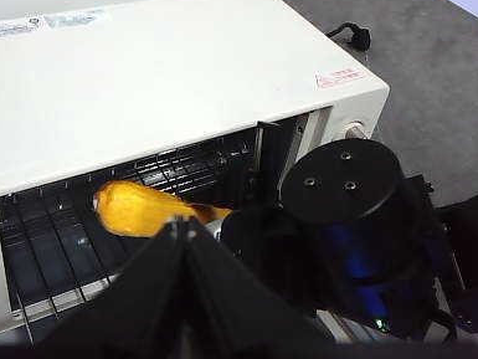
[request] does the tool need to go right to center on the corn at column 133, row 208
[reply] No.
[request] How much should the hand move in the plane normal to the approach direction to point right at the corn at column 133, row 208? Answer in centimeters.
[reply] Left 4.1 centimetres, down 14.9 centimetres.
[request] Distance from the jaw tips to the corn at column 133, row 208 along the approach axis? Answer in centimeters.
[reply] 28.8 centimetres.
